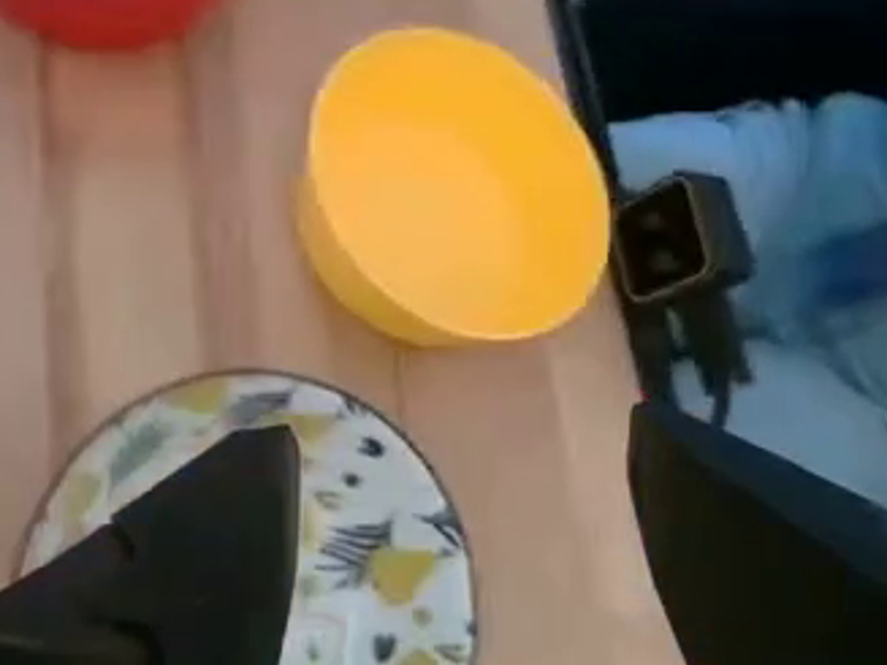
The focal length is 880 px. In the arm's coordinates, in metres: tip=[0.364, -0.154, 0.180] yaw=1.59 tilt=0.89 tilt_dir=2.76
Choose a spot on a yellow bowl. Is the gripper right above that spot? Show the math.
Yellow bowl: pixel (451, 194)
Where the gripper would land: (140, 592)
Error right in the picture: about 0.103 m
Error up in the picture: about 0.155 m
Picture right, in the arm's axes = (cos(yaw), sin(yaw)) = (cos(1.59), sin(1.59)) = (-0.019, 1.000)
Picture up, in the arm's axes = (-sin(yaw), cos(yaw)) = (-1.000, -0.019)
Move = error right * picture right + error up * picture up = 0.103 * (-0.019, 1.000) + 0.155 * (-1.000, -0.019) = (-0.157, 0.100) m
New position = tip + move = (0.364, -0.154) + (-0.157, 0.100) = (0.207, -0.054) m
Length of the move = sqrt((-0.157)^2 + 0.100^2) = 0.186 m
Lined up (within 0.02 m)? 0.186 >= 0.02, so no
